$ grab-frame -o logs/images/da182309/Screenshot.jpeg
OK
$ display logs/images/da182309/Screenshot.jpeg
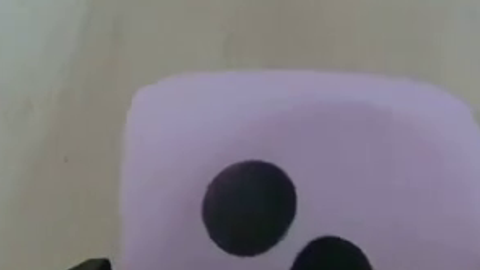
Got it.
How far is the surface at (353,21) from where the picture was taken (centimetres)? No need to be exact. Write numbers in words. nineteen centimetres
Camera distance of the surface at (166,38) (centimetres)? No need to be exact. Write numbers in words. eighteen centimetres
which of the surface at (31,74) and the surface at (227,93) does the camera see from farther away the surface at (31,74)
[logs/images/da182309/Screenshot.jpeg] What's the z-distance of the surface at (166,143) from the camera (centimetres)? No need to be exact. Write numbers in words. eleven centimetres
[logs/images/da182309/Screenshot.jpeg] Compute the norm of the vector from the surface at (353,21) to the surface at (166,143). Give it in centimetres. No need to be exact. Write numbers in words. ten centimetres
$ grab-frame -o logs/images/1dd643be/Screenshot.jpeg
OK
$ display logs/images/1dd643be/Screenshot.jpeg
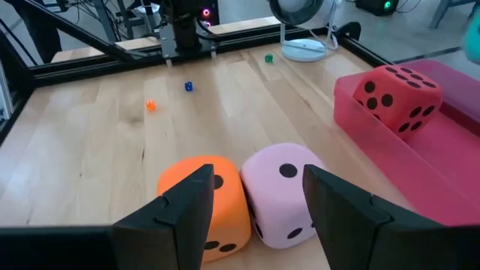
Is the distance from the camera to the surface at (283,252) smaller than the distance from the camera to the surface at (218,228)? no
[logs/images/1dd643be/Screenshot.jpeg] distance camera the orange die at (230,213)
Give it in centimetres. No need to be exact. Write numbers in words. twenty-one centimetres
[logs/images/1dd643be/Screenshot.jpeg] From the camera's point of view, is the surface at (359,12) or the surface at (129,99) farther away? the surface at (359,12)
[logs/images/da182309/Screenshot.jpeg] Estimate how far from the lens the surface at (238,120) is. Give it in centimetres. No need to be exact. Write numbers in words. eleven centimetres
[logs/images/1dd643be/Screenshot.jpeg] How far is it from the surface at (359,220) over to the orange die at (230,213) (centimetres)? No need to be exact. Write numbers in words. sixteen centimetres
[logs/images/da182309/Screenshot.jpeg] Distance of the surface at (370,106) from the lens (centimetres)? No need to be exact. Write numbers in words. eleven centimetres
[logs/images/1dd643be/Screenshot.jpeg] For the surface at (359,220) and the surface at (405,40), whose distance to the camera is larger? the surface at (405,40)
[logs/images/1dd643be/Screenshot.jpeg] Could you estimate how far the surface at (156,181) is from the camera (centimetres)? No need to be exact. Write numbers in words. thirty-three centimetres
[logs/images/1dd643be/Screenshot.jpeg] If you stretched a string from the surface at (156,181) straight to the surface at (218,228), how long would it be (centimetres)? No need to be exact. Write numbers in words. fifteen centimetres
